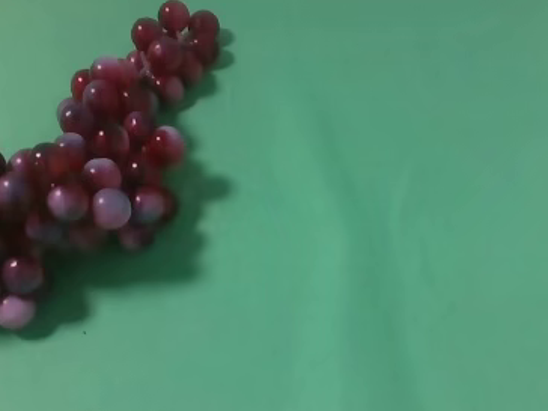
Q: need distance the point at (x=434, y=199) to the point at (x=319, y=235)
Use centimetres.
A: Roughly 6.1 cm.
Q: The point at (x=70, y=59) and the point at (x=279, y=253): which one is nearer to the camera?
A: The point at (x=279, y=253).
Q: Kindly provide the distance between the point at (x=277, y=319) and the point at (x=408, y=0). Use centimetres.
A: Roughly 24.9 cm.
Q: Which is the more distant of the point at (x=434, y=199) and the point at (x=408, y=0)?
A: The point at (x=408, y=0).
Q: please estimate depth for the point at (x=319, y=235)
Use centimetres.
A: Roughly 44.5 cm.
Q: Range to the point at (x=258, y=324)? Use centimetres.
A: Roughly 41.3 cm.
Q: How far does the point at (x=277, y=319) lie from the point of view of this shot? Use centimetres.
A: Roughly 41.3 cm.
